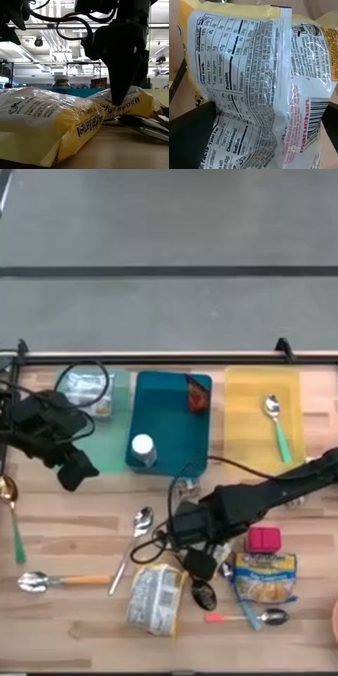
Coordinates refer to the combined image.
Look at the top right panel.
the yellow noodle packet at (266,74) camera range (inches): 3
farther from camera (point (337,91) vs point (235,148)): point (337,91)
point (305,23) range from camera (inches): 3
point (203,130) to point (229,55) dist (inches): 2
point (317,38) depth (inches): 3
